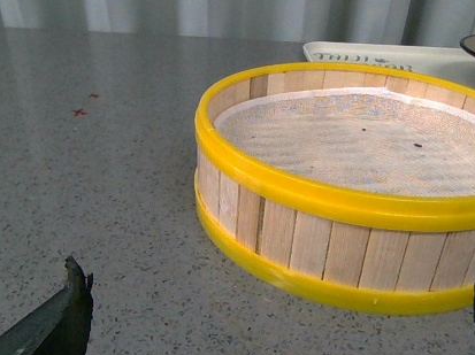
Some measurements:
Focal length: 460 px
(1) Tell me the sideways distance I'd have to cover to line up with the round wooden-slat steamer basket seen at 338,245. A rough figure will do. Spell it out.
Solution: right four centimetres
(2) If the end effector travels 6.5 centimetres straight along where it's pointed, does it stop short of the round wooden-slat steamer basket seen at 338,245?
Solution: yes
